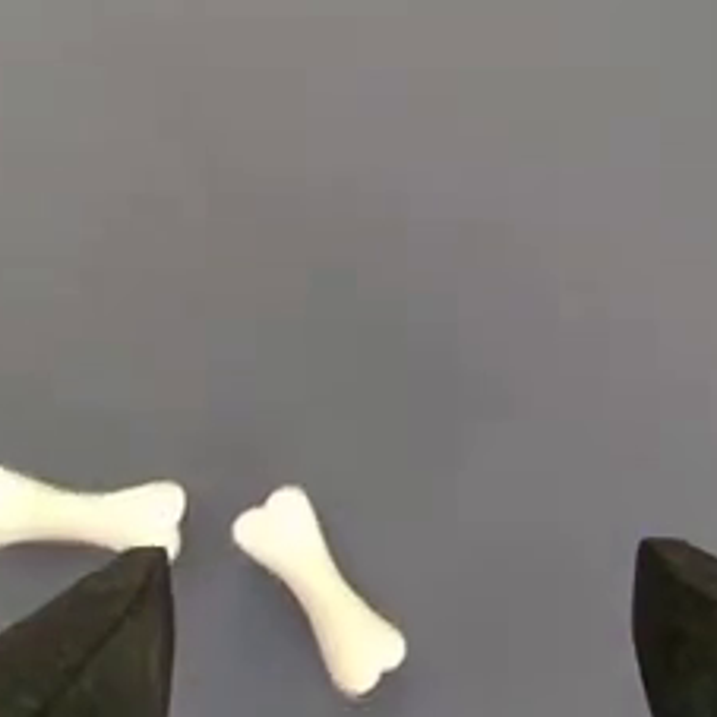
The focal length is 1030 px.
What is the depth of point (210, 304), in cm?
12.1
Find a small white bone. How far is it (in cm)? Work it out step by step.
Location: (282, 541)
Opposite edges: (263, 507), (379, 676)
Span in pixels = √((379 − 263)² + (676 − 507)²) = 205 px
True span ≈ 2.4 cm
Depth = focal length × true span ÷ span in pixels = 1030 × 2.4 ÷ 205 = 12.1 cm
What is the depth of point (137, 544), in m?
0.119
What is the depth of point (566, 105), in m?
0.122
